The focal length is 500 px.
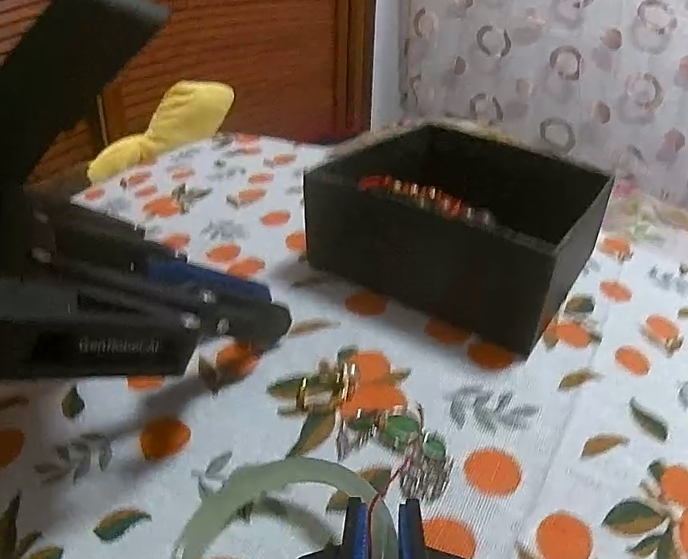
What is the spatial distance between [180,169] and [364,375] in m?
0.309

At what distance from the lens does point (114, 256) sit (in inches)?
7.22

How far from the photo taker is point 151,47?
84.2 centimetres

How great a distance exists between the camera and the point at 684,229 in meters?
1.035

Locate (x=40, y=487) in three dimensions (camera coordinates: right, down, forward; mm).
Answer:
(-122, 73, 156)

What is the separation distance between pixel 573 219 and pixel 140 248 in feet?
0.784

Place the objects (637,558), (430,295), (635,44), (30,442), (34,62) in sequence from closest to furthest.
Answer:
(34,62)
(637,558)
(30,442)
(430,295)
(635,44)

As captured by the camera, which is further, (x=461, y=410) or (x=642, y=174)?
(x=642, y=174)

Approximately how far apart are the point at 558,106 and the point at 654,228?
106.4 centimetres

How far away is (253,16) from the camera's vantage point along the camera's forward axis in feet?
3.331

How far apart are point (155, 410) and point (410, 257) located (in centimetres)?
12.9

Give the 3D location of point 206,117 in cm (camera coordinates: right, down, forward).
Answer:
(-19.3, -23.6, 66.0)

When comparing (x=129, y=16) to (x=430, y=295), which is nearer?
(x=129, y=16)

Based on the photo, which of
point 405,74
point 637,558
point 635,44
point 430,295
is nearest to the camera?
point 637,558

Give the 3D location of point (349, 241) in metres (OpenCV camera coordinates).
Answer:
(0.003, -0.019, 0.246)

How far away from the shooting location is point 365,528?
3.99 inches

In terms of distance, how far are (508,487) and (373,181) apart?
19.1 centimetres

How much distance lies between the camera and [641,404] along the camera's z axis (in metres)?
0.185

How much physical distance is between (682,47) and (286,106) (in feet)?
4.933

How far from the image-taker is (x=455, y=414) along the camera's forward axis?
0.601ft

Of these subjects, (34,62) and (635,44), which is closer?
(34,62)

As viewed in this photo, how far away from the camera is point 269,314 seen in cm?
20.2

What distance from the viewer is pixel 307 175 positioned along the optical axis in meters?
0.241
